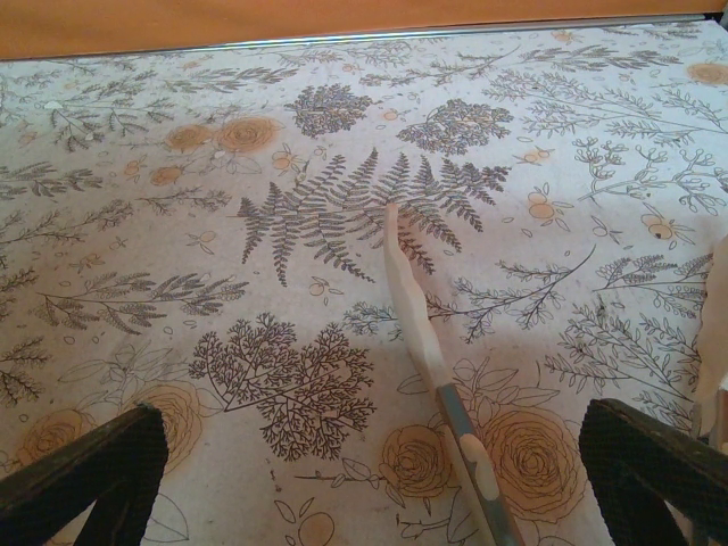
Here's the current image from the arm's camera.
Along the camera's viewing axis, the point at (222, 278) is 22 centimeters out.
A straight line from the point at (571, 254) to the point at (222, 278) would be 17 centimeters long.
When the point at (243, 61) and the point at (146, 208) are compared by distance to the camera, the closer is the point at (146, 208).
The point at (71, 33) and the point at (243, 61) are 19 centimeters apart.
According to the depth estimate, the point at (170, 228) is 24 centimeters from the camera.
